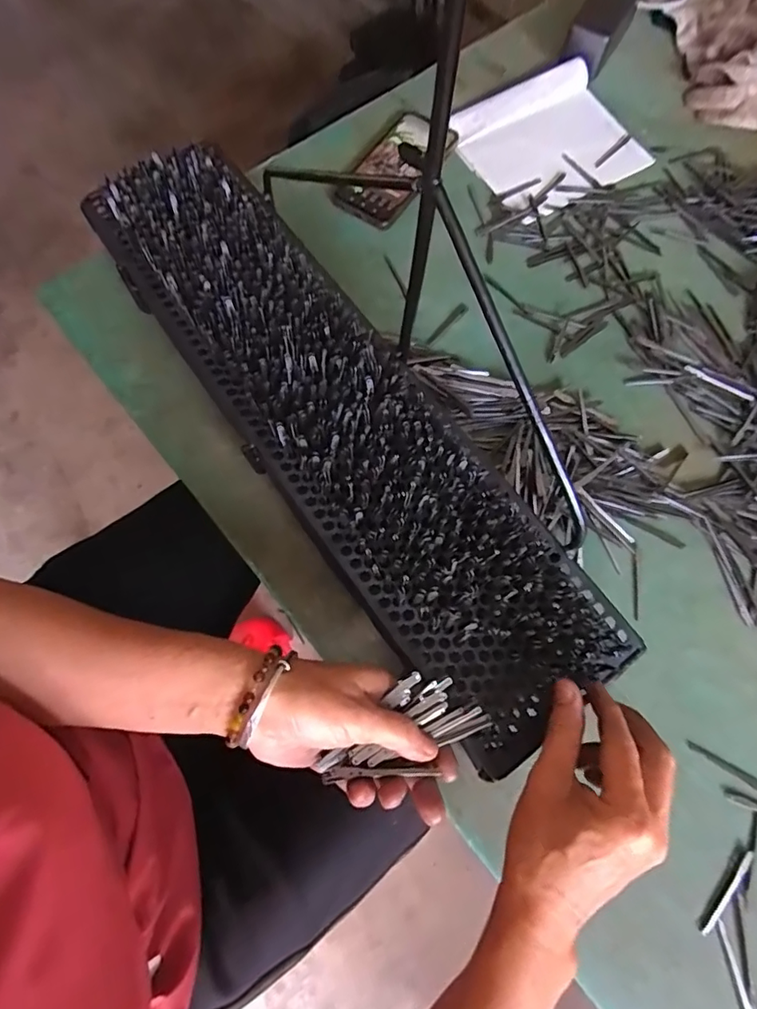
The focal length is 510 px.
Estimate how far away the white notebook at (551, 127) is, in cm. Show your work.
Edge pixels: (450, 118), (653, 163)
True size across the view ≈ 24.3 cm
Size in pixels = √((653 - 450)² + (163 - 118)²) = 208 px
Depth = focal length · true size / size in pixels = 510 · 24.3 / 208 = 59.6 cm
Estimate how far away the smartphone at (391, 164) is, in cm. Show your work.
Edge pixels: (428, 121), (352, 214)
True size across the view ≈ 13.5 cm
Size in pixels = √((428 - 352)² + (214 - 121)²) = 120 px
Depth = focal length · true size / size in pixels = 510 · 13.5 / 120 = 57.4 cm
